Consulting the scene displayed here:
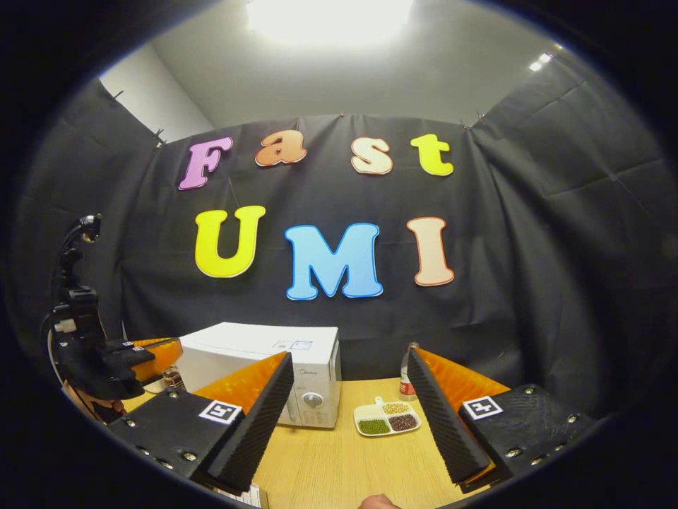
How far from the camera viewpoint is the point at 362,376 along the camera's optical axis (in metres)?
0.735

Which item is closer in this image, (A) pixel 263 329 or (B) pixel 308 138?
(A) pixel 263 329

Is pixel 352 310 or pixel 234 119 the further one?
pixel 234 119

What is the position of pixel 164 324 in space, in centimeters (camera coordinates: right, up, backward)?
(-78.2, -34.2, -74.5)

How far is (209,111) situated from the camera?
1663mm

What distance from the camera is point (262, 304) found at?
0.800 m

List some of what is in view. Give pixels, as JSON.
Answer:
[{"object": "tabletop", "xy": [345, 466]}]

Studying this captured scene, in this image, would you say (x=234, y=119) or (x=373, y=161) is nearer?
(x=373, y=161)

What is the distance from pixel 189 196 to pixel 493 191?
139.1 centimetres

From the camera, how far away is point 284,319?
790mm

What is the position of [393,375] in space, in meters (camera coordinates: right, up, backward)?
(0.205, -0.521, -0.730)

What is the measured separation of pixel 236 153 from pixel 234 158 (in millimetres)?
29

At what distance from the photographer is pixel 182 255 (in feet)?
2.668

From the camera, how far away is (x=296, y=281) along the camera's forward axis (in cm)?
81.5

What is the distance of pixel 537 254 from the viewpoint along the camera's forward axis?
23.91 inches

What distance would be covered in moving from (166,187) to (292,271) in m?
0.851

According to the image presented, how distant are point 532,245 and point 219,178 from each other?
134.8cm

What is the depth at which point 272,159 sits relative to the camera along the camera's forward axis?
0.898m
